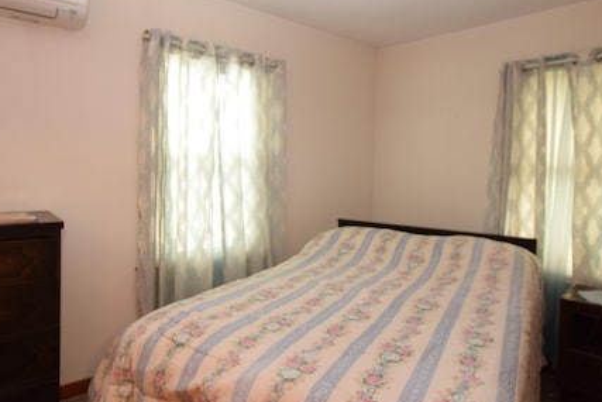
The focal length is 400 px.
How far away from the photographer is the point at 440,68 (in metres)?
3.14

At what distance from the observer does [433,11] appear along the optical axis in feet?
8.69

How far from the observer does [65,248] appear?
2.22 metres

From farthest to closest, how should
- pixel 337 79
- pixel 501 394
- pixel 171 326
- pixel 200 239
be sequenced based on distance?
pixel 337 79 → pixel 200 239 → pixel 171 326 → pixel 501 394

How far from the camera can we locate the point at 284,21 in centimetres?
292

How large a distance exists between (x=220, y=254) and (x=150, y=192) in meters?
0.62

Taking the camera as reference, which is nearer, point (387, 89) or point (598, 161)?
point (598, 161)

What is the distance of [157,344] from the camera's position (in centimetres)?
154

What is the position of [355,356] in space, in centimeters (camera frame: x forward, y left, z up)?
(141, -19, -53)

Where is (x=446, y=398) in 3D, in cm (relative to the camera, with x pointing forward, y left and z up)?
(116, -41, -55)

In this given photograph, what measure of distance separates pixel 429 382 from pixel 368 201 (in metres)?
2.53

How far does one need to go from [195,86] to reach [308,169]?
44.1 inches

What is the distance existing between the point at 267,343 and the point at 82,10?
175 centimetres

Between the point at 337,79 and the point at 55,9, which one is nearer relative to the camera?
the point at 55,9

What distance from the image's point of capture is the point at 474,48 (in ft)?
9.57

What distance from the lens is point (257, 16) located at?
2760 mm

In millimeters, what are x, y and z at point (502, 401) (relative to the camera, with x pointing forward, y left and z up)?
(1157, -572, -561)

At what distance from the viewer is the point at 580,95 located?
2397 mm

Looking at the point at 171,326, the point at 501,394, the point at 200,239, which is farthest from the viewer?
the point at 200,239

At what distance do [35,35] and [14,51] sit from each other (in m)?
0.13

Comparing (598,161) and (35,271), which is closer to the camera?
(35,271)

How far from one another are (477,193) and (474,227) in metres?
0.26

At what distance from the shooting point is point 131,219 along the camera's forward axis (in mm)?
2392
